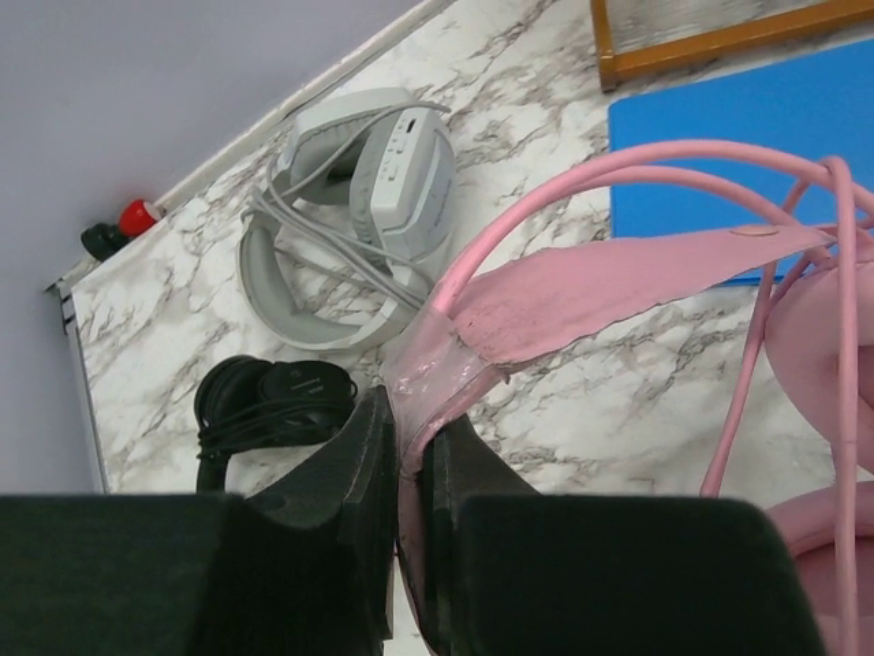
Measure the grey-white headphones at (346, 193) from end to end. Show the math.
Actual size ≈ 19.0 cm
Endpoints: (346, 96), (346, 349)
Apparent size = 349 - 96 = 253 px
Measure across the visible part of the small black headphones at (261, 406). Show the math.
Actual size ≈ 11.7 cm
Endpoints: (198, 436), (342, 369)
Apparent size = sqrt((342 - 198)^2 + (436 - 369)^2) = 159 px
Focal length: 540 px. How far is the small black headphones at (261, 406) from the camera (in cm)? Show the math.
Distance = focal length * actual size / apparent size = 540 * 11.7 / 159 = 39.7 cm
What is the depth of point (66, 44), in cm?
43.1
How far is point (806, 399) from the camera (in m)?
0.18
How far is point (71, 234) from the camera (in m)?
0.58
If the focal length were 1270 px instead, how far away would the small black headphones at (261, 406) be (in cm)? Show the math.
Distance = focal length * actual size / apparent size = 1270 * 11.7 / 159 = 93.5 cm
